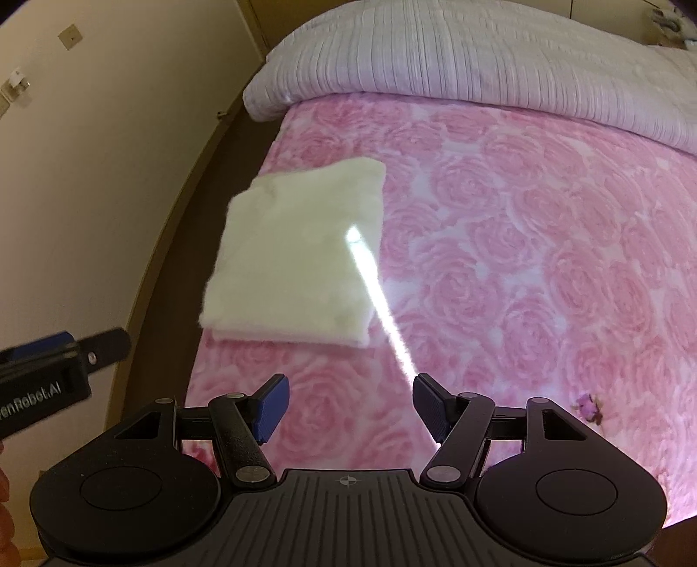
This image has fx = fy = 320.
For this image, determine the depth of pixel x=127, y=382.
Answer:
Approximately 49.7 inches.
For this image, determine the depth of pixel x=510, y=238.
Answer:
Approximately 19.6 inches.
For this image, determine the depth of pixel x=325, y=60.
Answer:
Approximately 25.8 inches.
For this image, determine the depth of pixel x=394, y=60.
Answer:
Approximately 24.1 inches.
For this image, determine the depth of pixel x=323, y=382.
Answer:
Approximately 17.4 inches.
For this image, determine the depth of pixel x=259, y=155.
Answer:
Approximately 61.4 inches.
